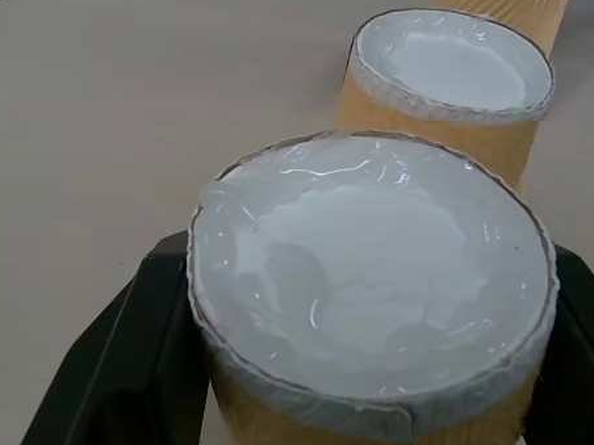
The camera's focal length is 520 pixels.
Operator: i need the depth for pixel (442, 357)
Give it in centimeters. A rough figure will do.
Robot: 6
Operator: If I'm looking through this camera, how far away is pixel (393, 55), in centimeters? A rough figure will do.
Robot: 14
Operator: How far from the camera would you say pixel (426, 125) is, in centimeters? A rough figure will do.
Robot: 13
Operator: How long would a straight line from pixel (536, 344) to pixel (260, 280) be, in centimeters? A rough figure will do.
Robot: 4
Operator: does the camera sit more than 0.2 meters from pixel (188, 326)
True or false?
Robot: false
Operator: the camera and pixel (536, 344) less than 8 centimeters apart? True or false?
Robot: true
